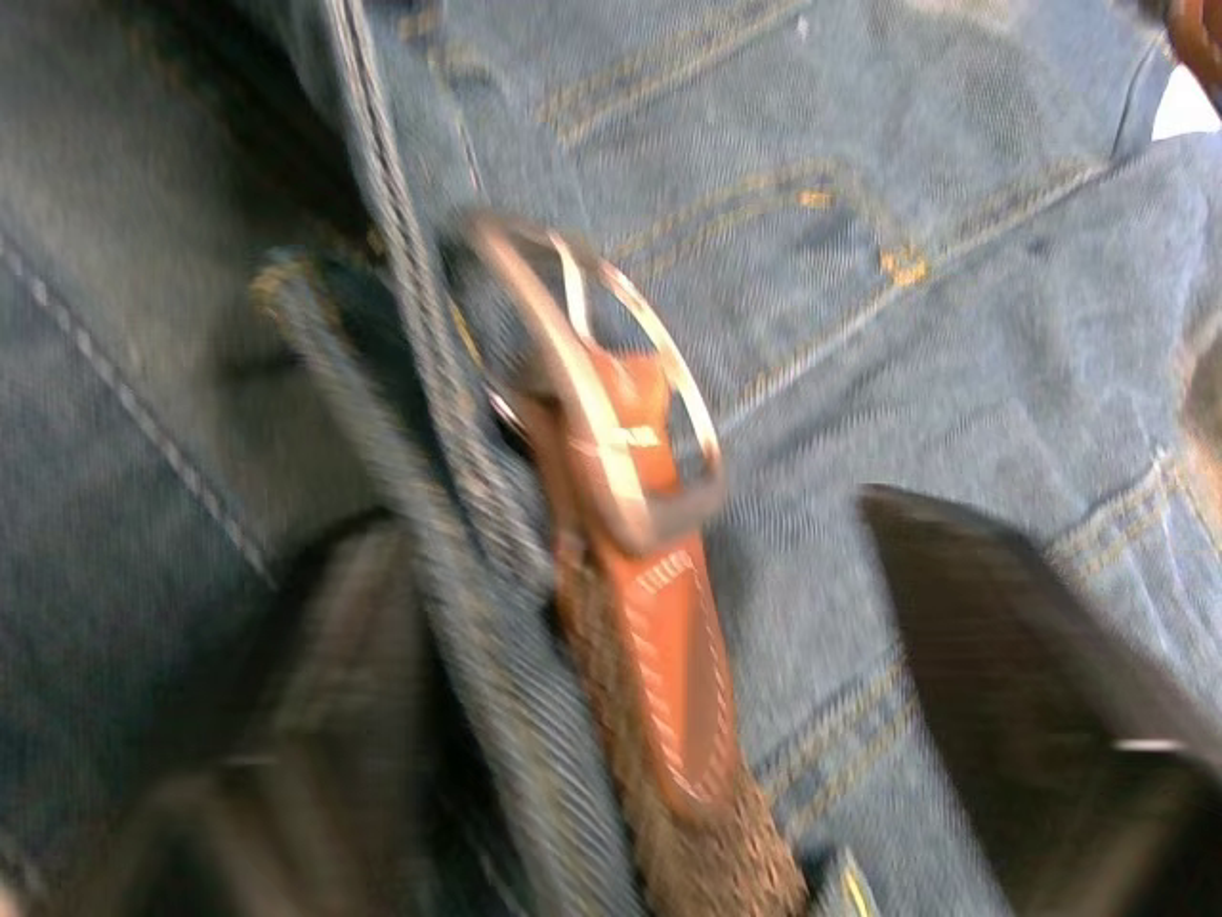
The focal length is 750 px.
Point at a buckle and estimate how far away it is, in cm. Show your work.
Pixel: (642, 520)
Endpoints: (526, 222), (689, 530)
Apparent size = sqrt((689 - 526)^2 + (530 - 222)^2) = 348 px
Physical size: about 4.4 cm
Depth = focal length * physical size / apparent size = 750 * 4.4 / 348 = 9.5 cm
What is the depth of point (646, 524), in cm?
8.8
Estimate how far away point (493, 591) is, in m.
0.082
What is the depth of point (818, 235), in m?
0.173
